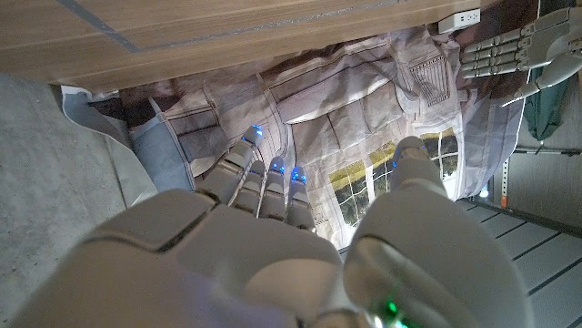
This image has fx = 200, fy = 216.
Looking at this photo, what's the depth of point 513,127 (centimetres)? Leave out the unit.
100.5

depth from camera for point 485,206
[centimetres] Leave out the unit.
212.0

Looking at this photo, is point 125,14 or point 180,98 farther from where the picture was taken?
point 180,98

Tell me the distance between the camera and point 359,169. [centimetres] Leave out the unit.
81.0

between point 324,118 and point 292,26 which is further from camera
point 324,118

